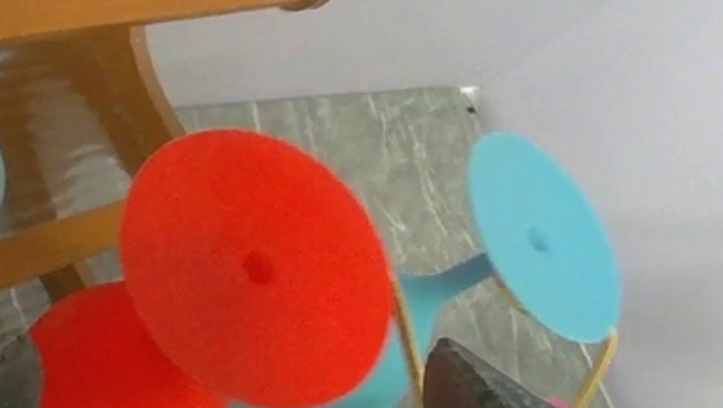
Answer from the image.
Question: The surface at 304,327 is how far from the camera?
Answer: Maybe 7.8 inches.

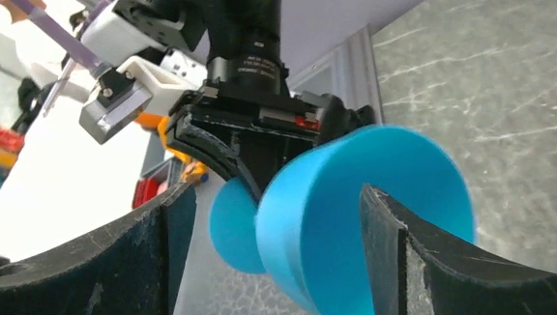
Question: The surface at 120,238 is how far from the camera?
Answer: Maybe 3.7 inches.

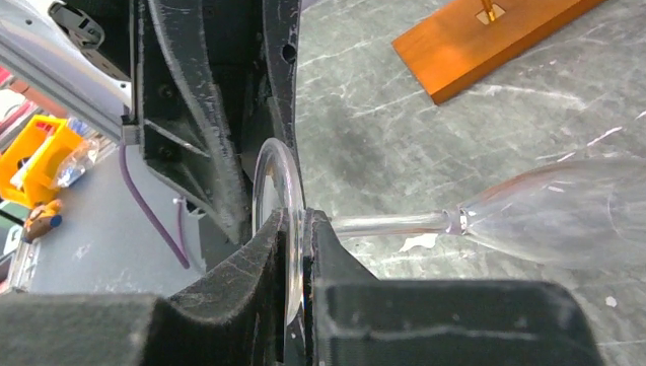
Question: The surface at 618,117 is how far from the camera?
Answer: Maybe 14.6 inches.

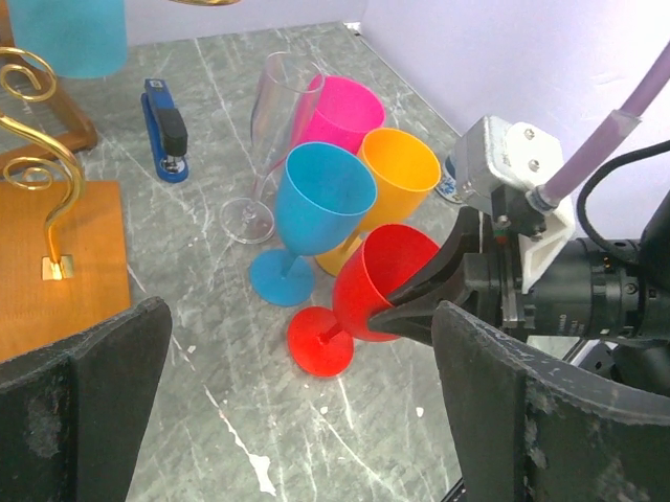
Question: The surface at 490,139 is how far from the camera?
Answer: Maybe 8.0 inches.

